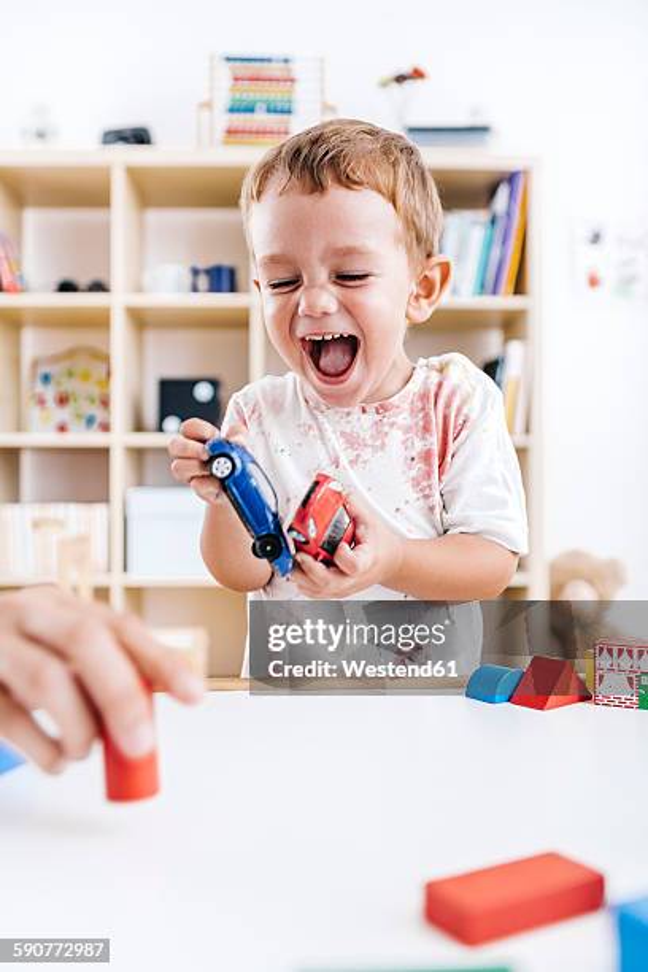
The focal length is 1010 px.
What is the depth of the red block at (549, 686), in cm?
60.0
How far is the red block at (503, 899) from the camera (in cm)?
29.2
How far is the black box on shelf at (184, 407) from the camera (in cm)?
249.8
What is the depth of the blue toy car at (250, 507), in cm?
55.6
